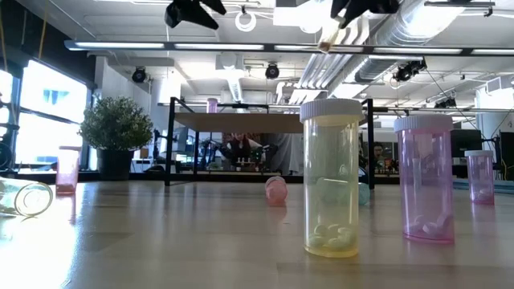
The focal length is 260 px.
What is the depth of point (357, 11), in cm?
43.9
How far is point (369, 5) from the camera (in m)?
0.437
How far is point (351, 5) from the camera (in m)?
0.452
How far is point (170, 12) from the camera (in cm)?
51.5
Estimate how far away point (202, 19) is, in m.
0.509
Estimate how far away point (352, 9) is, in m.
0.447
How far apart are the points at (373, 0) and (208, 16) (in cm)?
29.9
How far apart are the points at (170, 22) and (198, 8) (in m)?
0.068
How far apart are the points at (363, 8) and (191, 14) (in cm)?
31.1
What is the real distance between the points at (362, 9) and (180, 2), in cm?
33.9
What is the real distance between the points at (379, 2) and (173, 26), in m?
0.393
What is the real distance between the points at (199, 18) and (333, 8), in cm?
25.0
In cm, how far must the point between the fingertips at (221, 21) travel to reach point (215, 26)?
2.2
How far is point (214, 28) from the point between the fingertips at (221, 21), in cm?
2.2
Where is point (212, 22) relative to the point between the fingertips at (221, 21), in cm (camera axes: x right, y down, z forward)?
-1.9, -0.4, 1.5
